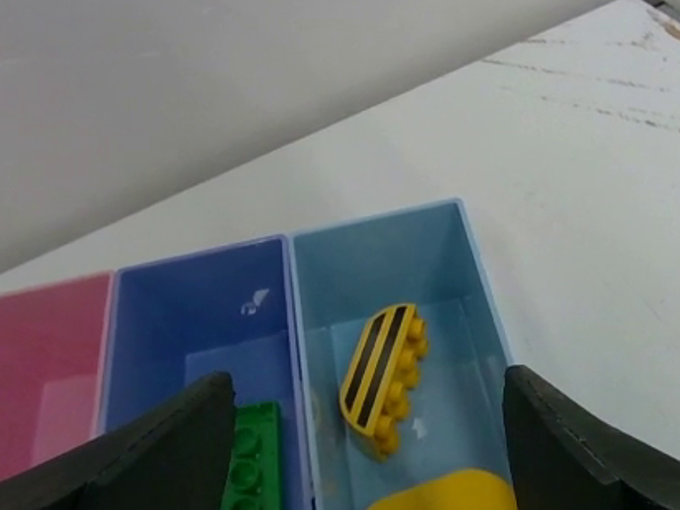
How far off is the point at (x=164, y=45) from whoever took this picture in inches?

About 14.6 inches.

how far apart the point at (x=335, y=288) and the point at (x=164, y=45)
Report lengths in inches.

About 6.9 inches.

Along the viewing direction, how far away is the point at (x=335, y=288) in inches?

About 11.8 inches.

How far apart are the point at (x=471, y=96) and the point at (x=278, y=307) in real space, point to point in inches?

About 8.2 inches.

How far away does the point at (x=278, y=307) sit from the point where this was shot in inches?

About 12.2 inches.

